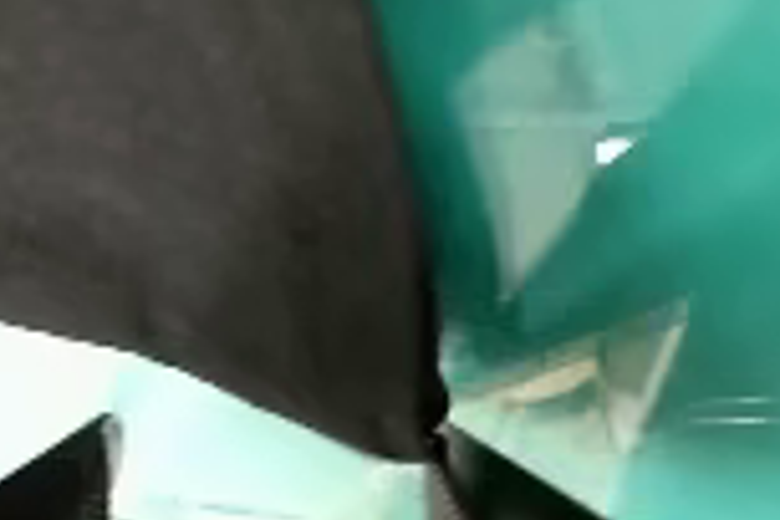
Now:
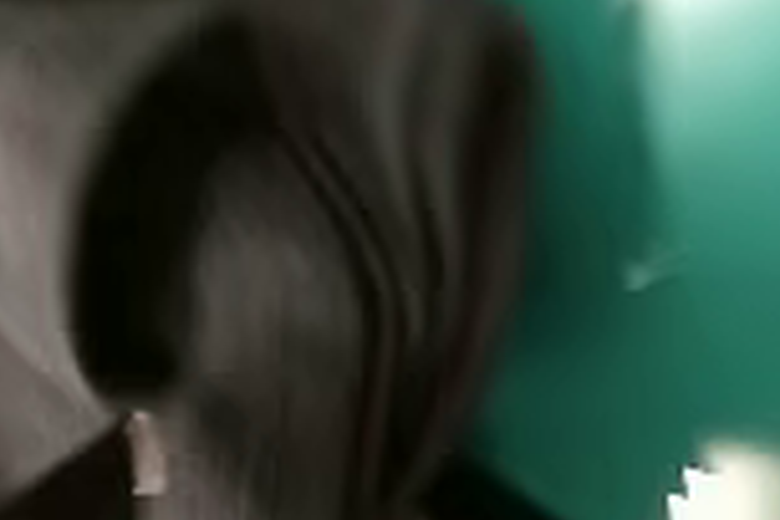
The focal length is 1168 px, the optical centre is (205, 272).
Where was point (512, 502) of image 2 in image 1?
on the gripper
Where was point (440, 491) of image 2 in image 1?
on the gripper
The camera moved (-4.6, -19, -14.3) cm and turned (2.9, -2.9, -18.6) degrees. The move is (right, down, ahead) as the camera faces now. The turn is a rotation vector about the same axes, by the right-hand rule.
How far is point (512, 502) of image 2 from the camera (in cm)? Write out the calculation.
Same point in image 1: it moves with the camera, so can't triangulate
Depth by eye: about 13.6 cm
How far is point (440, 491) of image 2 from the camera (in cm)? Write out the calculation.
Same point in image 1: it moves with the camera, so can't triangulate
Depth by eye: about 14.1 cm
